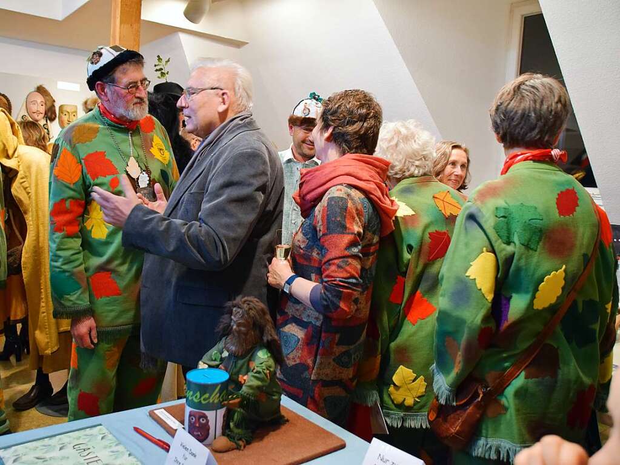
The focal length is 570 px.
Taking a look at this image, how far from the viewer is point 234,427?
1.05 metres

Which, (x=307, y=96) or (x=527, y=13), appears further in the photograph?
(x=307, y=96)

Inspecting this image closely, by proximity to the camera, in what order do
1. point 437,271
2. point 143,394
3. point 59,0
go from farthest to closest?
point 59,0, point 143,394, point 437,271

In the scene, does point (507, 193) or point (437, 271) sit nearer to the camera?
point (507, 193)

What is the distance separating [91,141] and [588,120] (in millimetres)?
2123

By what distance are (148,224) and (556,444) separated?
3.79 feet

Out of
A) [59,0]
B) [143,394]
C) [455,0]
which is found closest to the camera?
[143,394]

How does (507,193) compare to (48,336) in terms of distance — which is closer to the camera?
(507,193)

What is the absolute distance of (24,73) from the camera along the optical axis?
478 cm

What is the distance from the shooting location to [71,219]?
193 cm

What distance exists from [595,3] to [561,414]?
5.75 ft

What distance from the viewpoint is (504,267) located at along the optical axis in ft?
4.18

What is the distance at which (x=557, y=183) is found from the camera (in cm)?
132

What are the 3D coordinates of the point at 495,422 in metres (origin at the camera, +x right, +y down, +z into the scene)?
(0.43, 0.44, 1.30)

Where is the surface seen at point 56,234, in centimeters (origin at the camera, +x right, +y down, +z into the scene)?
(-86, 1, 191)

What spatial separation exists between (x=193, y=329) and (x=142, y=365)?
0.30m

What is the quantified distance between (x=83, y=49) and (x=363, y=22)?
2935 mm

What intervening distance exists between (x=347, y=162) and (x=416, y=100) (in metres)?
2.20

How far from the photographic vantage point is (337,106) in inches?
64.3

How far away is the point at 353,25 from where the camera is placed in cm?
363

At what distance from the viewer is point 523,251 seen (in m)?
1.26

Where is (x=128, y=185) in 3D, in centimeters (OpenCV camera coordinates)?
(-51, -13, 159)

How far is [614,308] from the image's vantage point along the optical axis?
1.50 meters
